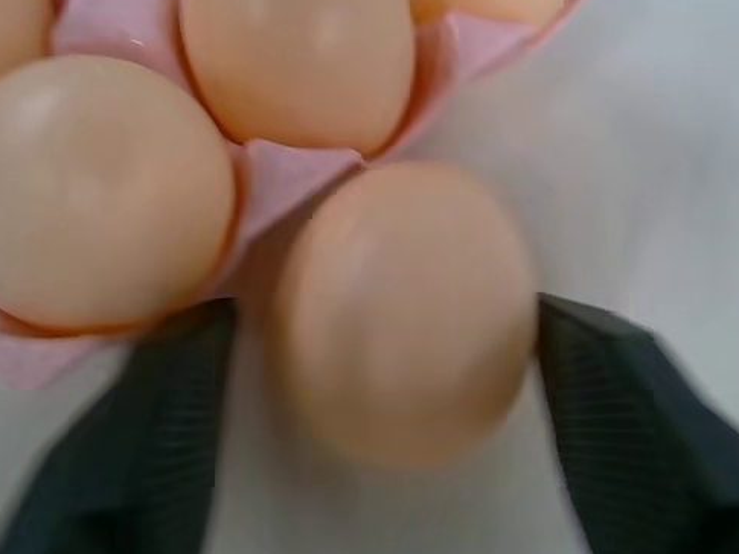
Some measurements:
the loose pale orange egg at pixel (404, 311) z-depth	8 centimetres
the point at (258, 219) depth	9 centimetres
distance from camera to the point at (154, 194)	7 centimetres
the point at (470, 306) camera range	8 centimetres
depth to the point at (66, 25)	9 centimetres
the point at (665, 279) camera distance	12 centimetres
